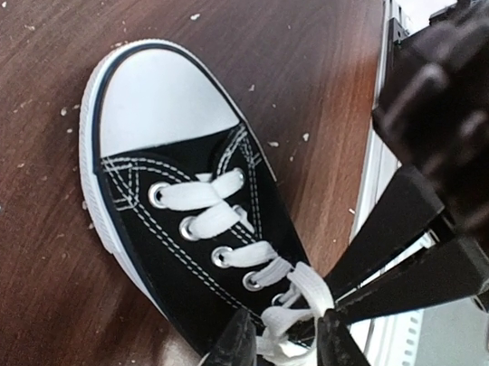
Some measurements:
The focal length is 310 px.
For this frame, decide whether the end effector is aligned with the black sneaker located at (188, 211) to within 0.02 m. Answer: No
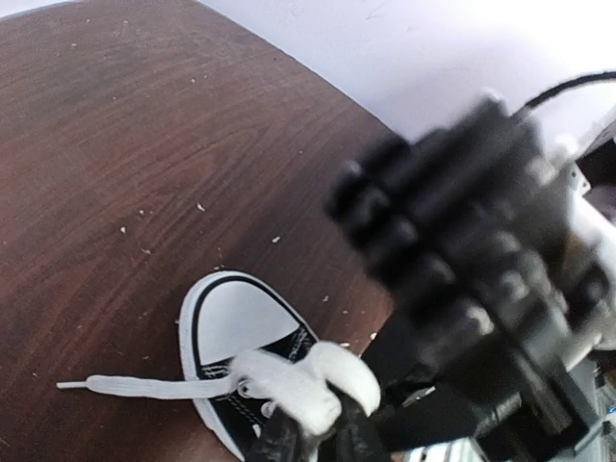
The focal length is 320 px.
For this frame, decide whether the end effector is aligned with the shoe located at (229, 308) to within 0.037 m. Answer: No
